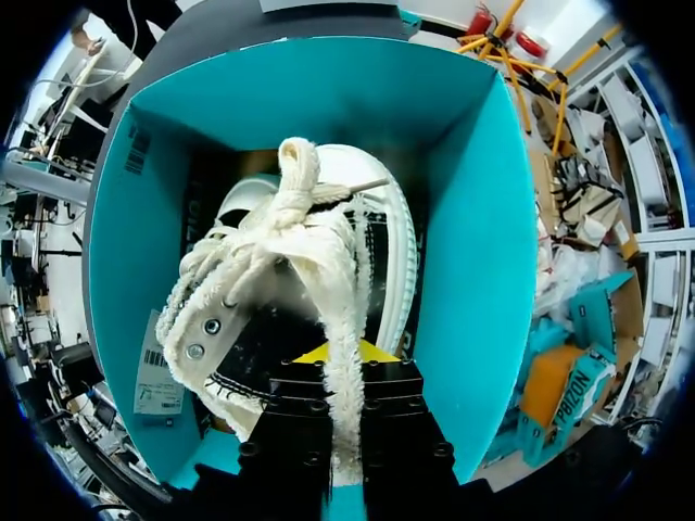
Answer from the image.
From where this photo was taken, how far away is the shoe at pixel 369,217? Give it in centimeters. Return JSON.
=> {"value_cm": 12.2}
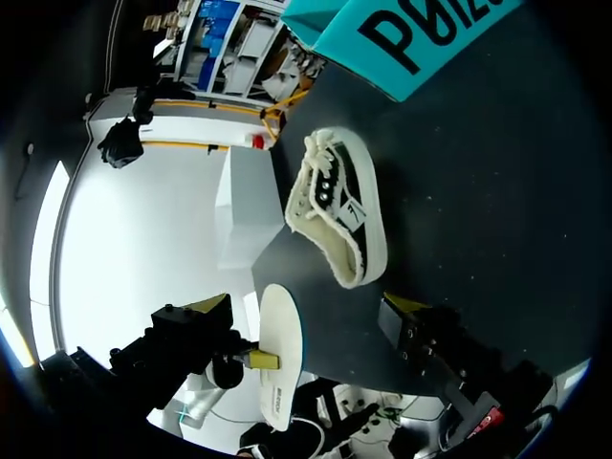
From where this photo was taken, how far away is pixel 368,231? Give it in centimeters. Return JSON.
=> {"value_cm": 25.4}
